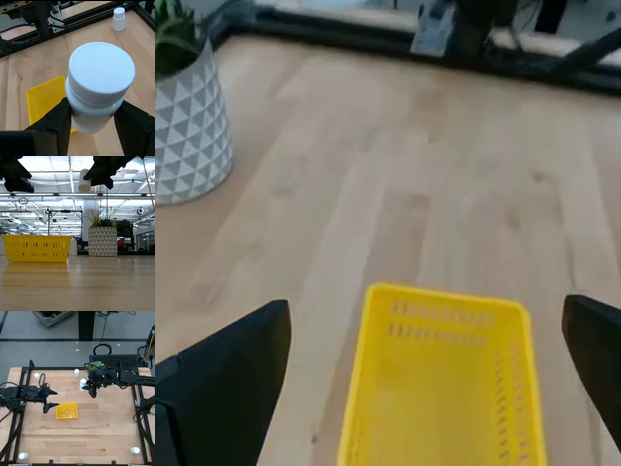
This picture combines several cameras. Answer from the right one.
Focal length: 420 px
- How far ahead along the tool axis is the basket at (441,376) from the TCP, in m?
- 0.165 m
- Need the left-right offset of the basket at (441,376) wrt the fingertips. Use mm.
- 31 mm right
